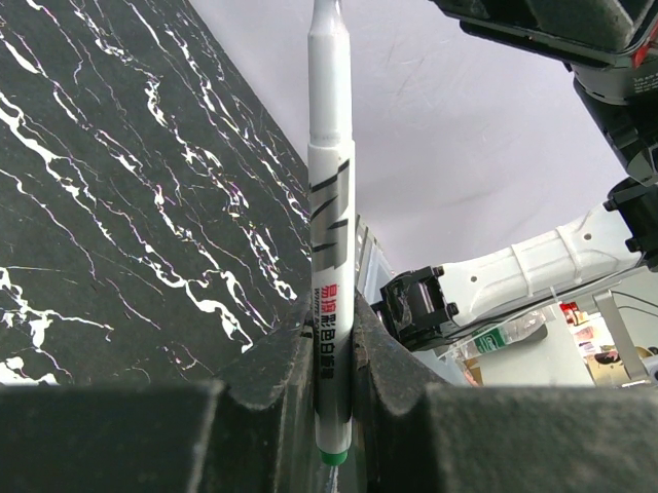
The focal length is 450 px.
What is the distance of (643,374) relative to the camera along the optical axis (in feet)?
2.61

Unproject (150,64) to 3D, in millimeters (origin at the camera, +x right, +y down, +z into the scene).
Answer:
(-189, -193, 474)

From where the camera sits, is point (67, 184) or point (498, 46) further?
point (498, 46)

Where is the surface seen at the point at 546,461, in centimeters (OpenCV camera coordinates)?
(1.5, 1.5, 3.0)

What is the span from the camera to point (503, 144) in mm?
695

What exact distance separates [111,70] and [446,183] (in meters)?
0.52

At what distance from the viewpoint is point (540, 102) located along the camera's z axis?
655mm

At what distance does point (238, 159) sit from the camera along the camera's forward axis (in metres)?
0.55

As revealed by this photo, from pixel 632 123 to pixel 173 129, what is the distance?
39.8 centimetres

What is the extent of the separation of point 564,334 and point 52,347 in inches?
123.51

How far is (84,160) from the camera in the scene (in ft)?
1.13

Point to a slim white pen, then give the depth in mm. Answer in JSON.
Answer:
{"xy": [331, 195], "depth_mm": 95}

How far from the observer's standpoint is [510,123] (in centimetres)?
67.7

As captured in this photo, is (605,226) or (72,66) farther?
(605,226)

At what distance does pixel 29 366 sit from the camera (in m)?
0.25

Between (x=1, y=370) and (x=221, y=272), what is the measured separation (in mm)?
206

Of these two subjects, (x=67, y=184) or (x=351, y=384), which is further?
(x=67, y=184)

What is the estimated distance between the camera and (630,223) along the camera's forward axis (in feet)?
1.39
